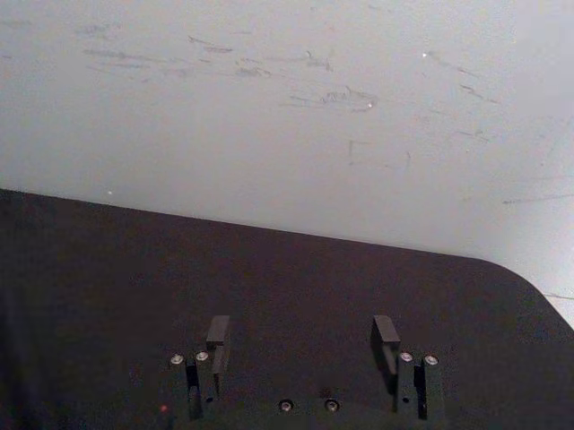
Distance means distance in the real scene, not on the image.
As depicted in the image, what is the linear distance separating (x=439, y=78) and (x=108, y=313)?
0.35 meters

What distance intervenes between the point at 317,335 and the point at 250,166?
18.4cm

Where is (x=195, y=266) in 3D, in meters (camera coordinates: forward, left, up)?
(0.324, 0.083, -0.047)

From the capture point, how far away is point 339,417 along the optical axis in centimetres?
10.0

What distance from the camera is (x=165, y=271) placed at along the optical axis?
0.31 metres

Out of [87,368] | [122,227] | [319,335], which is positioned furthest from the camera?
[122,227]

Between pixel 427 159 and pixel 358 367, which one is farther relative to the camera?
pixel 427 159

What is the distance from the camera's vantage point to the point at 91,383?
0.22 m

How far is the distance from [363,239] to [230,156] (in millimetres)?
180

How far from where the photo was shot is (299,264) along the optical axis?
0.35 m

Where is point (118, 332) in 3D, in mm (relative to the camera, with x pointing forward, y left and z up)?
(253, 120, -85)

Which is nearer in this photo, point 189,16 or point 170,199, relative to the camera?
point 189,16

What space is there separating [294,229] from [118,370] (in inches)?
9.14

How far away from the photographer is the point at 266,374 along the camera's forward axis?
24.6 centimetres

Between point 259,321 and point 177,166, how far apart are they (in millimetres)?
190

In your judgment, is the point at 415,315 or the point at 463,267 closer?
the point at 415,315

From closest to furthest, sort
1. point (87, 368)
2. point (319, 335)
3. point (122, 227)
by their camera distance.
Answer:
point (87, 368) < point (319, 335) < point (122, 227)

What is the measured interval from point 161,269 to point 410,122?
27.2 cm

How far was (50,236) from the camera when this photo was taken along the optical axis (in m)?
0.33

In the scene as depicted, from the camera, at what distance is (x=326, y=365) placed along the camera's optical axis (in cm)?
26.0

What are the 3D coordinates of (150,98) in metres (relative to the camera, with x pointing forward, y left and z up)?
(0.340, 0.130, 0.114)

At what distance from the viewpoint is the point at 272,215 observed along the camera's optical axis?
0.40 m

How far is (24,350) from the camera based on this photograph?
23.0cm
